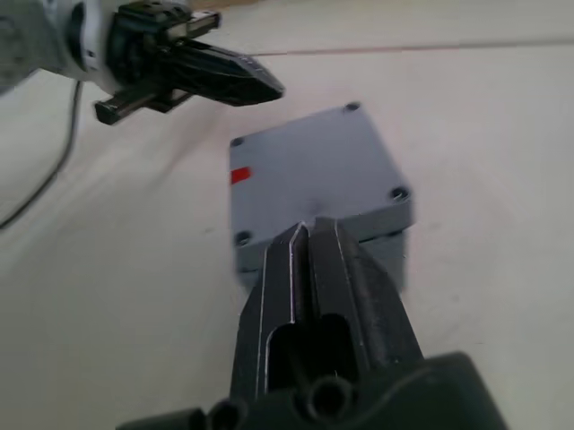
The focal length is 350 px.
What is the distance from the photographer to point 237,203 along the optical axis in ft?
0.448

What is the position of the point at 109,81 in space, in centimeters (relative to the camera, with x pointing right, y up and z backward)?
(-10.0, 7.5, -19.8)

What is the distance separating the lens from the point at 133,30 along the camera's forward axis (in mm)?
183

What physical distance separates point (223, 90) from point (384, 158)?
9.6cm

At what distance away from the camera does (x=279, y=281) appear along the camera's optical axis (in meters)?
0.072

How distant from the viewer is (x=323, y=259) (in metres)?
0.074

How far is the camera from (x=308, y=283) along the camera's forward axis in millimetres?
74

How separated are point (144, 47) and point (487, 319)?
213 mm

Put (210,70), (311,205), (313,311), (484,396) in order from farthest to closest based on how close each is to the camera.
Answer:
(210,70) > (311,205) > (313,311) > (484,396)

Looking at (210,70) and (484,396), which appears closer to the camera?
(484,396)

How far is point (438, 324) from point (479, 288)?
2.8 cm

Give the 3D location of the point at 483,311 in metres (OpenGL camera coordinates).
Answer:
(0.087, -0.043, -0.152)

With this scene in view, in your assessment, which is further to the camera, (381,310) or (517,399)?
(517,399)

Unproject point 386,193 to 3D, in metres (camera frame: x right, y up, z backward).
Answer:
(0.035, 0.007, -0.123)

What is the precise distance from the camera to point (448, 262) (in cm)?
16.7

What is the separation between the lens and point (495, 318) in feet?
0.492

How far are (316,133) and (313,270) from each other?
9.3 centimetres

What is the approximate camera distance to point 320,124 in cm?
15.8

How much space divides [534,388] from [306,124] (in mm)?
140

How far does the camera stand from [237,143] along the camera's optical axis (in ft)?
0.535

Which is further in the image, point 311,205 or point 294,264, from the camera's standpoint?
point 311,205

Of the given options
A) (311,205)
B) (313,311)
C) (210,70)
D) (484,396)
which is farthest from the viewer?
(210,70)

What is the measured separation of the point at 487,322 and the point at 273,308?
124mm
